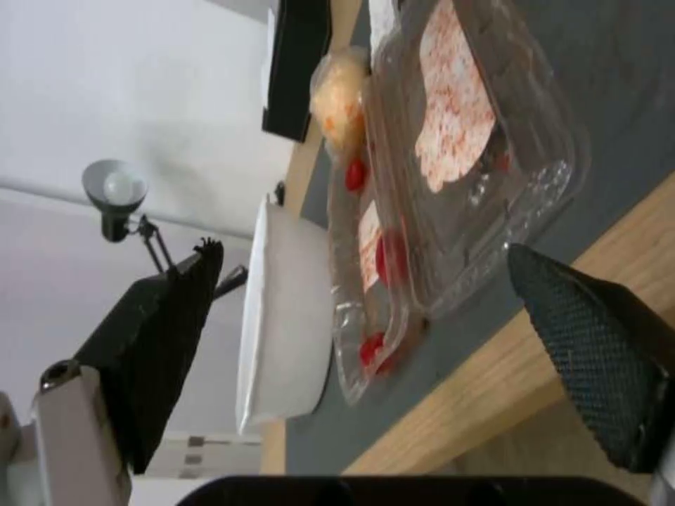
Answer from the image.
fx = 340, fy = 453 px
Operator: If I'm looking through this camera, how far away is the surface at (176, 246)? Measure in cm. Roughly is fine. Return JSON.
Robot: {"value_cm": 105}
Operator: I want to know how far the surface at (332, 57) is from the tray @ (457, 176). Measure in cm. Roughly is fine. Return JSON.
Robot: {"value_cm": 23}
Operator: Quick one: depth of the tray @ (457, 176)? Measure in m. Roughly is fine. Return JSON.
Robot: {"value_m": 0.19}
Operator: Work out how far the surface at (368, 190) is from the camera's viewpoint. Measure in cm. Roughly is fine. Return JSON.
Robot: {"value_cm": 34}
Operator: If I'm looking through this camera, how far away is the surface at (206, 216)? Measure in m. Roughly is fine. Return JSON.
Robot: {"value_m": 1.05}
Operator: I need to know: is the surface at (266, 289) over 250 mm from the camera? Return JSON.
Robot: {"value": true}
